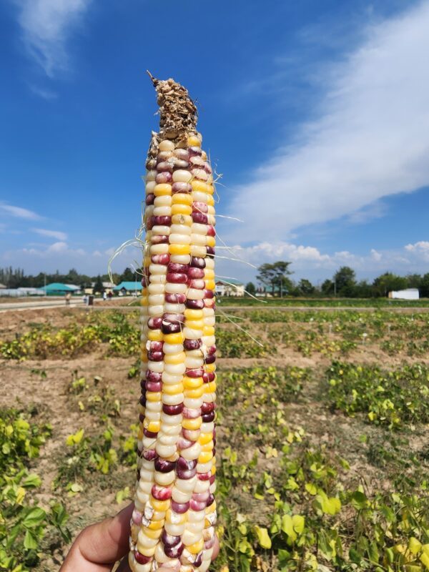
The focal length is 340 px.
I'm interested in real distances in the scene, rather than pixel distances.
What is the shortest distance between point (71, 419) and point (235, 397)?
3.06 metres

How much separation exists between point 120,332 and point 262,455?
28.4ft

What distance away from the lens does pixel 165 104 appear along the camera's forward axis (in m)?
1.56

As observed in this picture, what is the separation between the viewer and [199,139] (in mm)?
1664

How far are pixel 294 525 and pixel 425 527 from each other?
955 mm

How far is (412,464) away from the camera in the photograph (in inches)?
185

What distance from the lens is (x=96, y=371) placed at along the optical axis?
9.02m

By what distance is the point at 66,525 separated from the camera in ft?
11.6

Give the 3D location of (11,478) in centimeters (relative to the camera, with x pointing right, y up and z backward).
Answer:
(-202, -192, -343)

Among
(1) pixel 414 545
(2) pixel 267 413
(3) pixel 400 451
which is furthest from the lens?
(2) pixel 267 413

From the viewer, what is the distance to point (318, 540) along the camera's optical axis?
271cm

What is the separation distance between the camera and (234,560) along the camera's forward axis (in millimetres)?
2873

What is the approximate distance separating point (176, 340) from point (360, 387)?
267 inches

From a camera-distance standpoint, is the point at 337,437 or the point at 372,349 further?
the point at 372,349

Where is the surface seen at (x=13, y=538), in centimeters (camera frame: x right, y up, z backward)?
(-150, -188, -256)

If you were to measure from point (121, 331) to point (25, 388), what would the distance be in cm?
544

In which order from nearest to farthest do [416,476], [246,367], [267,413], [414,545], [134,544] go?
[134,544] < [414,545] < [416,476] < [267,413] < [246,367]

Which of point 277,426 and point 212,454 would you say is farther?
point 277,426

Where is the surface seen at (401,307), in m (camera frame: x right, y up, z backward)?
(22.66, -2.64, -41.66)

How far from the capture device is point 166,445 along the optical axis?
5.08 feet

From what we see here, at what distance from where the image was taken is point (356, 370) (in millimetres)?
8609

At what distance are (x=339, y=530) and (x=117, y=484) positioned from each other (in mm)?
2539

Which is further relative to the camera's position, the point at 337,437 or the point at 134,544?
the point at 337,437
